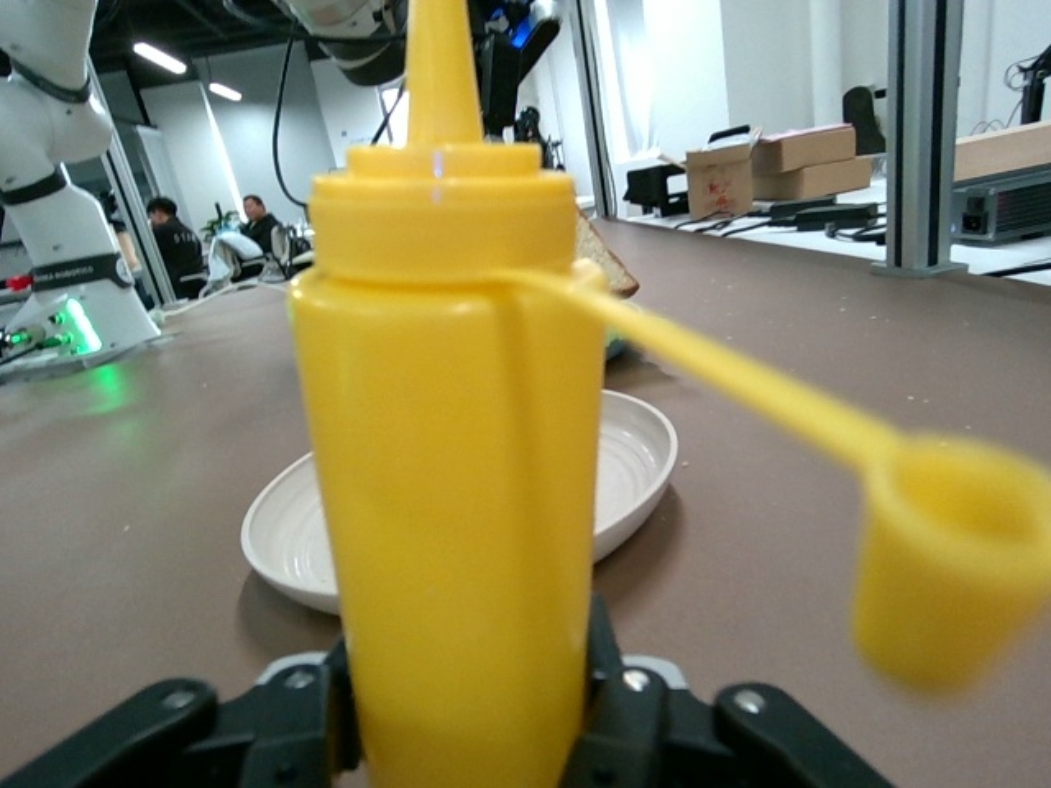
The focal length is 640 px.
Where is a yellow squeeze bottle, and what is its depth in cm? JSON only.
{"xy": [454, 378], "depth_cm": 7.7}
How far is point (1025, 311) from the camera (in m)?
0.435
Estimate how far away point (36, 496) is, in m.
0.428
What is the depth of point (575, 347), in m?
0.083
